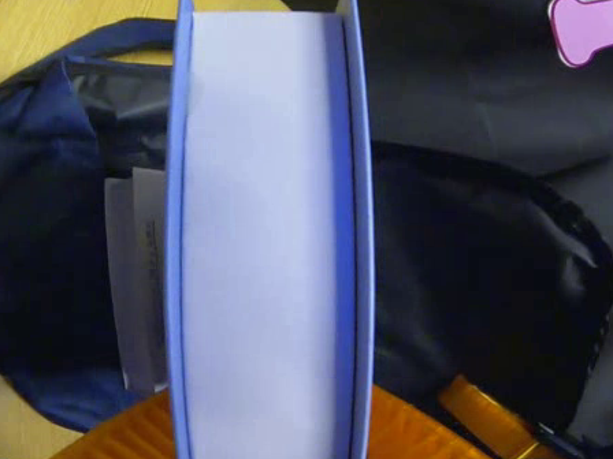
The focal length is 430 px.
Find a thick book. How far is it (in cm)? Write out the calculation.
Pixel: (267, 276)
Opposite edges: (166, 296), (372, 296)
Span in the image = 372 - 166 = 206 px
Real span ~ 4.4 cm
Depth = focal length * real span / span in the image = 430 * 4.4 / 206 = 9.2 cm
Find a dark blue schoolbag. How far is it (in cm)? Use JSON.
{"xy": [38, 249], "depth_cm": 23.3}
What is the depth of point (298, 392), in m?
0.09
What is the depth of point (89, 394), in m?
0.25
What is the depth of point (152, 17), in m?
0.35
